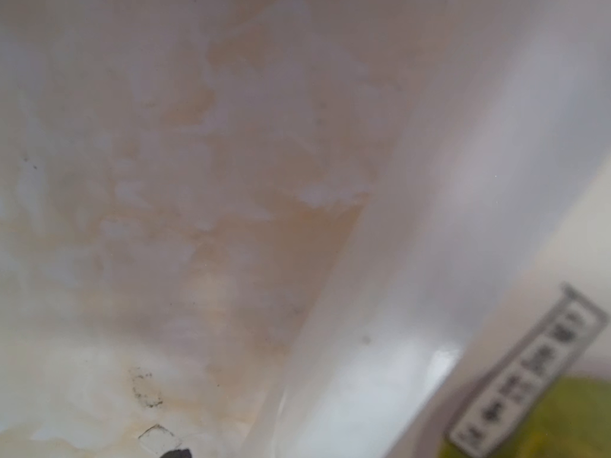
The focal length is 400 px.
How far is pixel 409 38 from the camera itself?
8.1cm

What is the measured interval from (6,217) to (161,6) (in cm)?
7.1

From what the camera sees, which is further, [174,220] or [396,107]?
[174,220]

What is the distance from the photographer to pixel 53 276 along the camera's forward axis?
123 millimetres

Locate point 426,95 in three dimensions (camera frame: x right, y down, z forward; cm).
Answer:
(2.6, -2.7, 8.3)

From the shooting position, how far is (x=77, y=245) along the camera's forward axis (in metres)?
0.12

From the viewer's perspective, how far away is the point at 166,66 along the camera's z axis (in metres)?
0.10

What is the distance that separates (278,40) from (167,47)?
0.99 inches

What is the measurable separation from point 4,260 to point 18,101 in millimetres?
44

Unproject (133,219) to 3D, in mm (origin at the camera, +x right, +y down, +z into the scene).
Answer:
(-44, -2, 110)

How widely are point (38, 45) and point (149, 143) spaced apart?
3.0 cm

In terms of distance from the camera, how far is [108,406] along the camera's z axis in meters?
0.14

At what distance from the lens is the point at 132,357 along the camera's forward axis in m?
0.13

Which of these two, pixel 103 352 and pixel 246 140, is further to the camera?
pixel 103 352

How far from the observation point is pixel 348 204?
0.10m

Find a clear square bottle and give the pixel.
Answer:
(550,371)

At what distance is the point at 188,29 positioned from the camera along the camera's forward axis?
92 millimetres

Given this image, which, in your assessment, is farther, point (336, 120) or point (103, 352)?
point (103, 352)
